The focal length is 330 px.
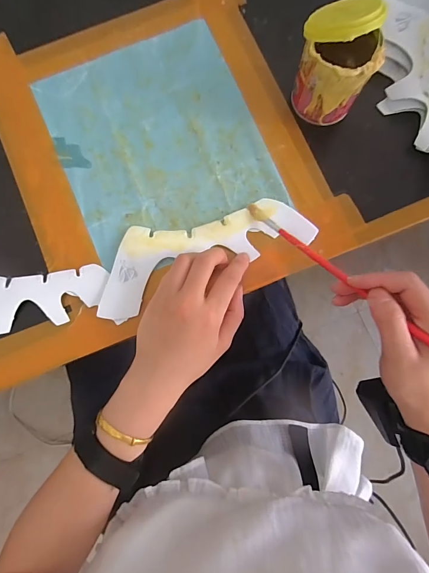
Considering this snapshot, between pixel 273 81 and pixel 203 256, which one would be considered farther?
pixel 273 81

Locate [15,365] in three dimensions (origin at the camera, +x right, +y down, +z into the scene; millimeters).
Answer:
(-189, 75, 307)

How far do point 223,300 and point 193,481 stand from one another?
20.5 centimetres

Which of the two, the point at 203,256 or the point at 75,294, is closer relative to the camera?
the point at 203,256

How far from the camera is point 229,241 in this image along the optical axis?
327mm

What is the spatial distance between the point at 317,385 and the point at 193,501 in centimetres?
24.6

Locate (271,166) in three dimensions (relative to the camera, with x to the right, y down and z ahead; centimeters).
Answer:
(5.8, -12.4, 34.4)

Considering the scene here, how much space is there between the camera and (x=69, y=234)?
32.9 centimetres

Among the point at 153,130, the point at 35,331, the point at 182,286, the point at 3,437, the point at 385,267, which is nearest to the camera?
the point at 182,286

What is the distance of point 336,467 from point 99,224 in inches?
15.76

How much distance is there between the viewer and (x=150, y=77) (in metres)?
0.358

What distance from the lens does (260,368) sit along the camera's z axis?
0.486 meters

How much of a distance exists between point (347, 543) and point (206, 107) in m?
0.419

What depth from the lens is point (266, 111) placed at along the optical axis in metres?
0.355

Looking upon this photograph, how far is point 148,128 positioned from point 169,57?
8.8cm

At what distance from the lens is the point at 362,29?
0.278 metres

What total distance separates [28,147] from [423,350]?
41.9 centimetres

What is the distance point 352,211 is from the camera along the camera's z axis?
1.112 ft

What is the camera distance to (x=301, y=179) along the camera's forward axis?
344mm

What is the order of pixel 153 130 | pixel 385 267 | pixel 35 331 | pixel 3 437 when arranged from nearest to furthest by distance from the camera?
pixel 35 331 → pixel 153 130 → pixel 3 437 → pixel 385 267

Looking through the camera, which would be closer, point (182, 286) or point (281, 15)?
point (182, 286)

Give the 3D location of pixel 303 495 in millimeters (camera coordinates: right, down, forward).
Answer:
(90, 211, 334)

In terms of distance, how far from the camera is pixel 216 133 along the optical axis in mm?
349
